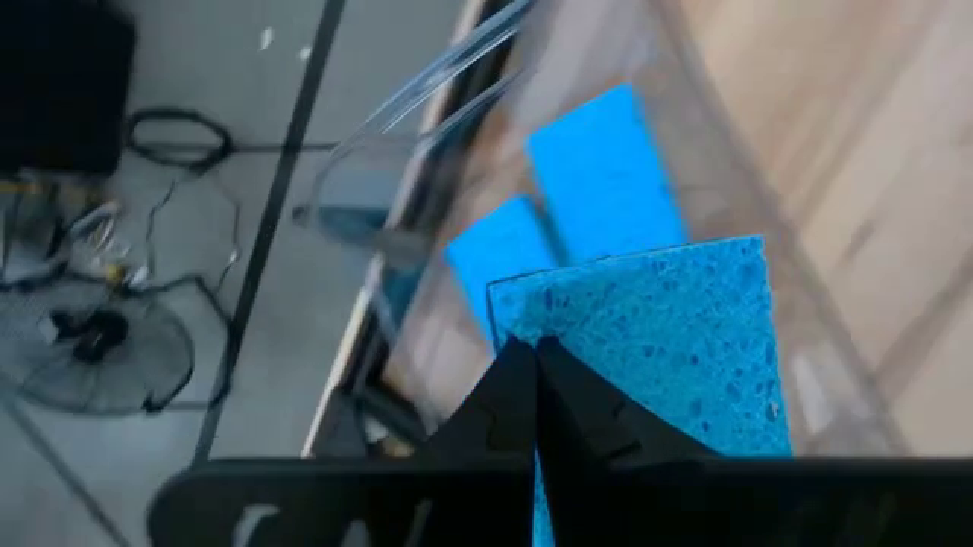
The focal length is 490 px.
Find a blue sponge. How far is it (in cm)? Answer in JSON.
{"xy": [599, 169], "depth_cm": 25.1}
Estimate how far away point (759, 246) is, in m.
0.11
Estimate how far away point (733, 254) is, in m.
0.11
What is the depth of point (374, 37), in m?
1.32
